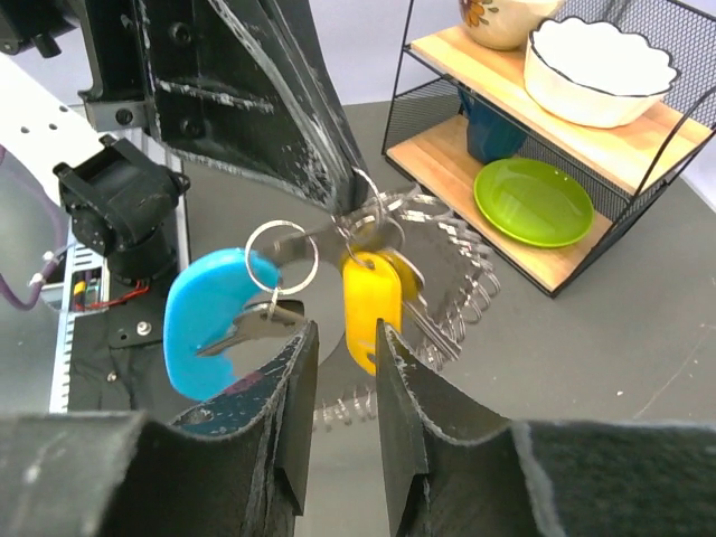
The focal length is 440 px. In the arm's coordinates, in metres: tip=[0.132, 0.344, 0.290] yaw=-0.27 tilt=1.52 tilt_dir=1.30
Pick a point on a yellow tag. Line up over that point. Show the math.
Yellow tag: at (371, 290)
Spot straight below the gripper: (320, 493)
Gap right in the image ≈ 0.007 m
Gap up in the image ≈ 0.006 m
Image right, in the arm's axes = (cos(yaw), sin(yaw)) = (cos(-0.27), sin(-0.27)) = (0.964, -0.267)
Image up, in the arm's axes = (-sin(yaw), cos(yaw)) = (0.267, 0.964)
Move = gap right × image right + gap up × image up = 0.007 × (0.964, -0.267) + 0.006 × (0.267, 0.964) = (0.008, 0.004) m
New position = tip + move = (0.132, 0.344) + (0.008, 0.004) = (0.140, 0.348) m
Length of the move = √(0.008² + 0.004²) = 0.009 m
Lined up before the move (within 0.02 m)? 0.009 < 0.02, so yes
